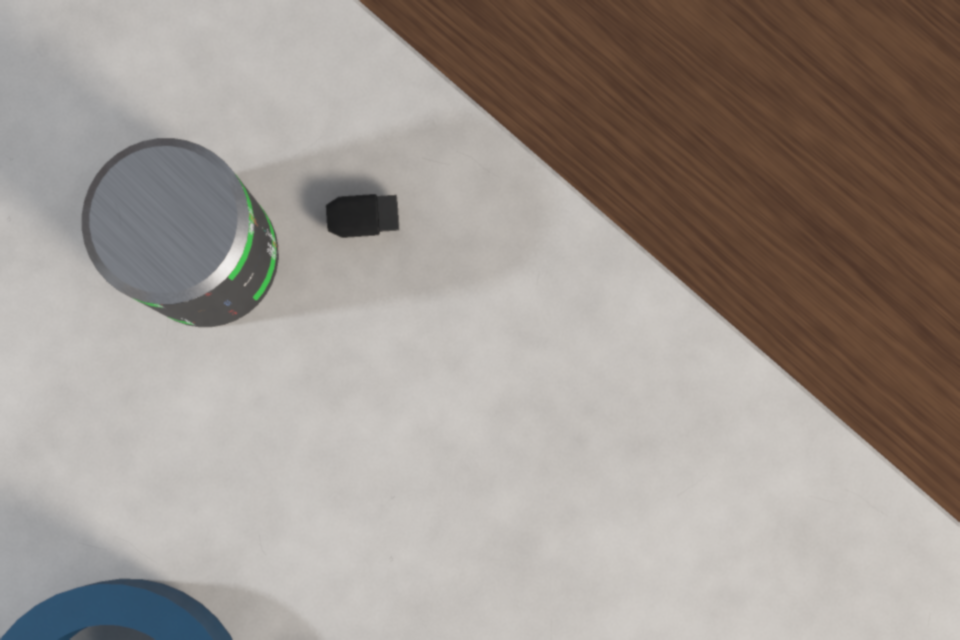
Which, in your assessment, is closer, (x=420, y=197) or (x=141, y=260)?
(x=141, y=260)

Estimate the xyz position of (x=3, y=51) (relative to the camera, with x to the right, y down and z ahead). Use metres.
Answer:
(-0.218, -0.123, 0.891)

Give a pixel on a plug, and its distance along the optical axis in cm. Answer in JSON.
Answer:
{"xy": [362, 215], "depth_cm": 87.1}

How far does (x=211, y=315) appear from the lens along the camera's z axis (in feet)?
2.718

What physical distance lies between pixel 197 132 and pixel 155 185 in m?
0.129

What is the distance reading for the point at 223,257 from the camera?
76.0 cm

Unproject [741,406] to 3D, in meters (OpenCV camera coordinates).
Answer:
(0.118, 0.039, 0.877)

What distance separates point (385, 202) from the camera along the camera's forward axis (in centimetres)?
87.4

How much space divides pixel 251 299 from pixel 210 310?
1.58 inches

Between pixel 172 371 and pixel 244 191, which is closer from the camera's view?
pixel 244 191

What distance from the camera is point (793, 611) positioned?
87.0cm

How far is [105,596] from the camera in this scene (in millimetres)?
823

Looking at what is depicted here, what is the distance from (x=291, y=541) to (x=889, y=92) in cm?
92.4

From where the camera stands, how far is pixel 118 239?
0.761 metres

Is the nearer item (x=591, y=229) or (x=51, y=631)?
(x=51, y=631)

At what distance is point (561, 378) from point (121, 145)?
226 millimetres

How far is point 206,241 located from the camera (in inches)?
29.95

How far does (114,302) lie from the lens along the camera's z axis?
34.70 inches
